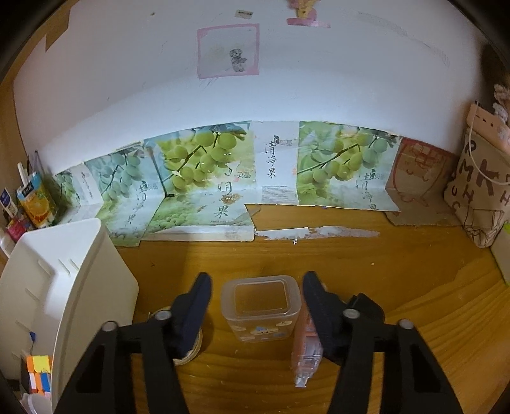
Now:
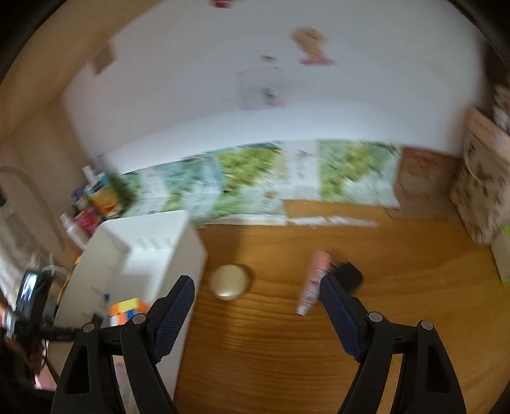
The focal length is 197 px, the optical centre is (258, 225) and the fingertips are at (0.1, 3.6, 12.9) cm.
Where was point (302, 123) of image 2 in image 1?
[279, 97]
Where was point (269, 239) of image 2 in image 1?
[229, 261]
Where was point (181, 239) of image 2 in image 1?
[93, 259]
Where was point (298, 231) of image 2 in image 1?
[270, 247]
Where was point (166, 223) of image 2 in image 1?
[80, 236]
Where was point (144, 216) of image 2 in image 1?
[60, 227]
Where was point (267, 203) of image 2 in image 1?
[225, 210]
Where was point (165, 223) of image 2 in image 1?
[79, 236]
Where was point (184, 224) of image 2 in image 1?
[99, 237]
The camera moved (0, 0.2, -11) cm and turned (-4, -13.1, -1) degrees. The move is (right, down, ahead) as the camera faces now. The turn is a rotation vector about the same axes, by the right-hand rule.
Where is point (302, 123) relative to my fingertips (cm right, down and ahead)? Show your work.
In image 1: (279, 97)
Lens distortion: too large to triangulate
Depth ≈ 28.7 cm
Right of the camera ≈ 7.3 cm
Down from the camera ≈ -16.8 cm
Offset = (right, down, depth) - fingertips = (7.3, -16.8, 28.7) - (0.1, 3.6, 12.9) = (7.2, -20.4, 15.8) cm
Is that point where the fingertips would close? no
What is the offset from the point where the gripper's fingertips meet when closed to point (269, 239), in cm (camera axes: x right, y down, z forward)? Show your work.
In image 1: (229, 261)
Lens distortion: small
With the camera's turn undone = (229, 261) rotated by (4, 13.1, 1) degrees = (274, 247)
Shift in y = 247 - 239 = 8 px, too small to triangulate
Depth ≈ 31.6 cm
Right of the camera ≈ 1.8 cm
Down from the camera ≈ 2.4 cm
Offset = (right, down, depth) - fingertips = (1.8, 2.4, 31.6) - (0.1, 3.6, 12.9) = (1.7, -1.2, 18.7) cm
Is that point where the fingertips would close? no
